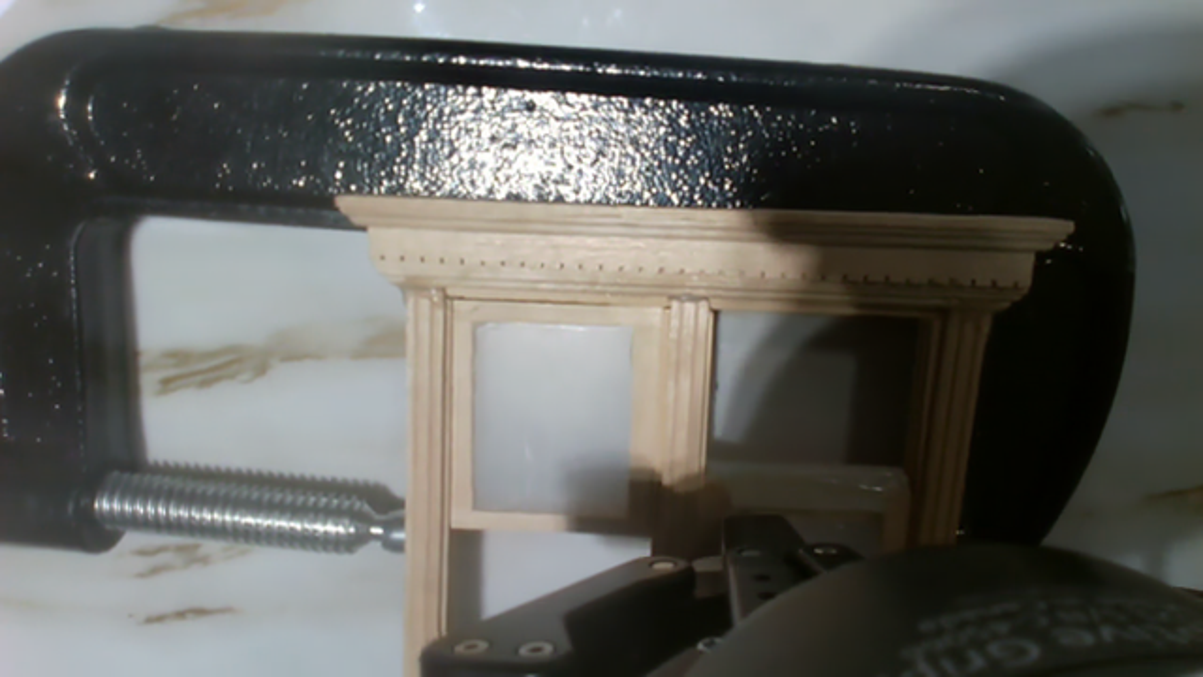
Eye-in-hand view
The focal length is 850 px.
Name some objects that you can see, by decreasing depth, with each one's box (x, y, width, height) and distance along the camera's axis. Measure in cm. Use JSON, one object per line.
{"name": "wooden miniature window frame", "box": [449, 301, 215, 233], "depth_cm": 20.4}
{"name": "wooden miniature window frame", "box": [336, 196, 737, 481], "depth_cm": 18.4}

